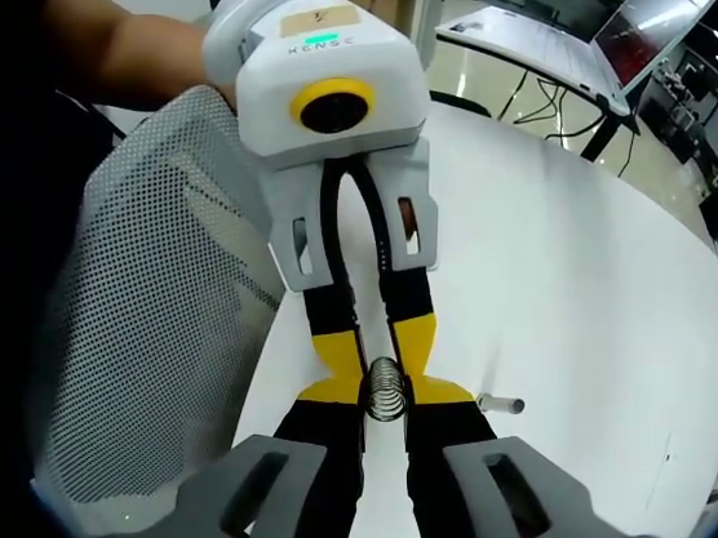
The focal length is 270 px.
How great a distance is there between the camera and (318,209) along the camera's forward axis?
0.12 meters

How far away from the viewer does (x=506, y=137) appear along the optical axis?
33.7cm

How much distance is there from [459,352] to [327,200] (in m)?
0.17

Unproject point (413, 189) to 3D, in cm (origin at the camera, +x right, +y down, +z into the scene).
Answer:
(2.6, -3.8, 12.4)

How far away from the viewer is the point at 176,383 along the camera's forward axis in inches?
6.78

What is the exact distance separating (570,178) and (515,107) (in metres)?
1.60

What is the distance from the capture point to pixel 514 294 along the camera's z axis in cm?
23.8

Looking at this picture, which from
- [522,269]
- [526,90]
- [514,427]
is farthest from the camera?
[526,90]

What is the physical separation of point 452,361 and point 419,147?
0.17 meters

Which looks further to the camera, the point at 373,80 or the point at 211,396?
the point at 211,396

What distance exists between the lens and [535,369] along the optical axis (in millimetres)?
207

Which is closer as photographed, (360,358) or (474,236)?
(360,358)

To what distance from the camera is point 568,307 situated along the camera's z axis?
0.23 m

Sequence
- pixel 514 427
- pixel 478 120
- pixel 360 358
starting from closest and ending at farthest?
pixel 360 358, pixel 514 427, pixel 478 120

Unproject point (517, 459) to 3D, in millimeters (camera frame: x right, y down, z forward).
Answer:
(37, 47, 45)

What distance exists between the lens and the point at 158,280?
0.16m

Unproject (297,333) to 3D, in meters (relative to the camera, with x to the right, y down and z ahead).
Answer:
(-0.053, 0.056, 0.229)

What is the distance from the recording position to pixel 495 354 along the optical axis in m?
0.22

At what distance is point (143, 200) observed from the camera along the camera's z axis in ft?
0.44

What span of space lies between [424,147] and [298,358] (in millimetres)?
186

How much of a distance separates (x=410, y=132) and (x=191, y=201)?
0.16 metres

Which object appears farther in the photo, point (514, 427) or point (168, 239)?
point (514, 427)

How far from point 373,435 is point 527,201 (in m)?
0.31
